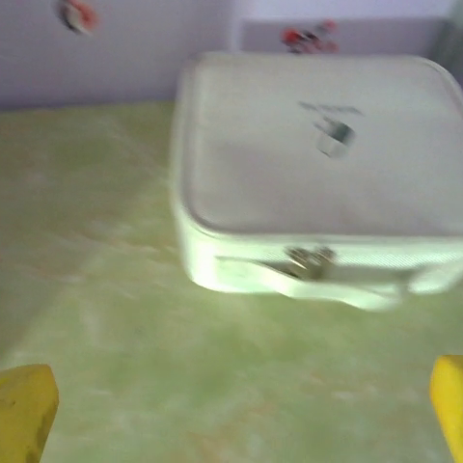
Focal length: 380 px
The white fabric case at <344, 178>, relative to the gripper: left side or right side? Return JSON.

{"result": "right"}

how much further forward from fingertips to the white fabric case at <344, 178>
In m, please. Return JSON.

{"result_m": 0.202}

